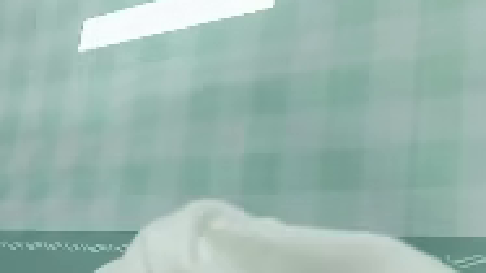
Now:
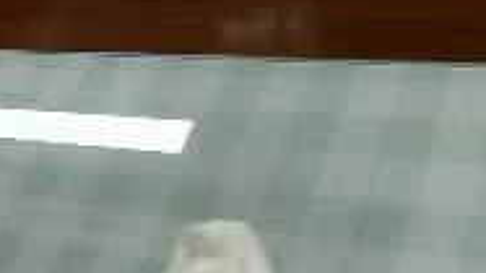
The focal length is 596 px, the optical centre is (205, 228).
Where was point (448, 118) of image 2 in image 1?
out of view
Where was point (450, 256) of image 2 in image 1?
out of view
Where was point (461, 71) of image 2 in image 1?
out of view
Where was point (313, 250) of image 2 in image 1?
[382, 34]
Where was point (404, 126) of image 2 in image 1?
out of view
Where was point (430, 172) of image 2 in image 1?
out of view
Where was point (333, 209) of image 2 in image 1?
out of view
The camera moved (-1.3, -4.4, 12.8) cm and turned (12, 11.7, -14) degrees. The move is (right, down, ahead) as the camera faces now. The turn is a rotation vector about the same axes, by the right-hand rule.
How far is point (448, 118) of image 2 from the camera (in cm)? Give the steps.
Same point in image 1: out of view, so can't triangulate
Depth by eye ≈ 47.1 cm
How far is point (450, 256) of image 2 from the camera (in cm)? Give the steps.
Same point in image 1: out of view, so can't triangulate
Depth by eye ≈ 41.3 cm
